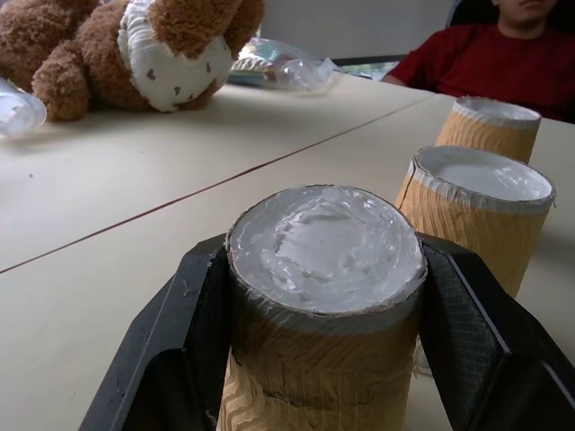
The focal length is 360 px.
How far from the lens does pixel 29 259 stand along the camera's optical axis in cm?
19.6

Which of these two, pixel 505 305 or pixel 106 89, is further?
pixel 106 89

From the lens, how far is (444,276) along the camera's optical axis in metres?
0.077

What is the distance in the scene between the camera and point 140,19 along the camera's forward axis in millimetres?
359

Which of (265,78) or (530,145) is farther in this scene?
(265,78)

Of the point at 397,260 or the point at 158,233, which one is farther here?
the point at 158,233

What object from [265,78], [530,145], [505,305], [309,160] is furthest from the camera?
[265,78]

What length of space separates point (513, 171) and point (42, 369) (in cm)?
21.2

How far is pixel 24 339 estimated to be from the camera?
15.4cm

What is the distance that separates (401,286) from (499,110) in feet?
0.691

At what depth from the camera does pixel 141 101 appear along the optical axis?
1.311 ft

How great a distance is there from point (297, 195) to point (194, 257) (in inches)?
1.55

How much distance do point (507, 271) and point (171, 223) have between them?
192 mm

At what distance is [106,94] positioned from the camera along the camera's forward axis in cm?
38.9

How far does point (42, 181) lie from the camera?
0.267 metres

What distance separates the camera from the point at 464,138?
0.228 meters

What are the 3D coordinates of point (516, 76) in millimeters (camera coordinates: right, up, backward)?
(607, 379, -932)

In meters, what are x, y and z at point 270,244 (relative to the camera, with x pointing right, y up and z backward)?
(-0.004, -0.006, -0.089)

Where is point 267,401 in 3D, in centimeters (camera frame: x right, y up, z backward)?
(-0.4, -4.2, -8.1)

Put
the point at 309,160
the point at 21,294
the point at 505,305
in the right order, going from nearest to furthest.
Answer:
1. the point at 505,305
2. the point at 21,294
3. the point at 309,160

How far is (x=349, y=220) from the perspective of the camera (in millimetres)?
98

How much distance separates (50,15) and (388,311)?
18.50 inches

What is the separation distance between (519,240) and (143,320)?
135 millimetres
